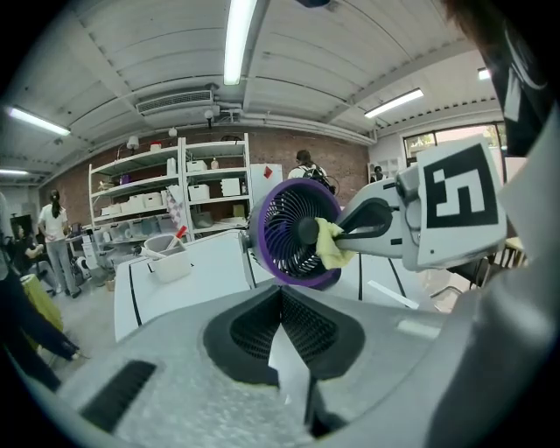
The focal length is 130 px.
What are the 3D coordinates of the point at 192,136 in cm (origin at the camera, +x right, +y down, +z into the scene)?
(-172.1, -161.8, 203.2)

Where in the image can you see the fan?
(284, 235)

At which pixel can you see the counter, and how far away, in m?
(202, 275), 0.289 m

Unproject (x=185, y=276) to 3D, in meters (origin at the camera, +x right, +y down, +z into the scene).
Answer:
(-0.238, 0.141, 0.276)

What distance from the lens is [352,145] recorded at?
11.149 ft

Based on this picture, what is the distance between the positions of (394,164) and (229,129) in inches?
166.77

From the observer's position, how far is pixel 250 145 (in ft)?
8.140

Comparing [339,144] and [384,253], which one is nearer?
[384,253]

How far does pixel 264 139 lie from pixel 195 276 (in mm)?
2950

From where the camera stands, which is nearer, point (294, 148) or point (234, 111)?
point (234, 111)

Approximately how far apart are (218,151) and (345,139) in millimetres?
3266

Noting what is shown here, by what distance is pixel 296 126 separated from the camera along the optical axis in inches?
98.04

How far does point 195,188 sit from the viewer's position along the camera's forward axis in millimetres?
1687

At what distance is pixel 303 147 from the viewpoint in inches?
113.69

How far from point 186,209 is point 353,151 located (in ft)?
14.442

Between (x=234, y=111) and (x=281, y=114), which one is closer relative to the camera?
(x=234, y=111)

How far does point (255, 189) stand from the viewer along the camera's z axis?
2.015 m

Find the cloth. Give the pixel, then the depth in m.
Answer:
(331, 247), 0.187 m

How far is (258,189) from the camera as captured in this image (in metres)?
2.031

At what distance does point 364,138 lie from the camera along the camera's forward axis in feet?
9.794

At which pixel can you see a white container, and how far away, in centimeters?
(169,262), 24.3 centimeters
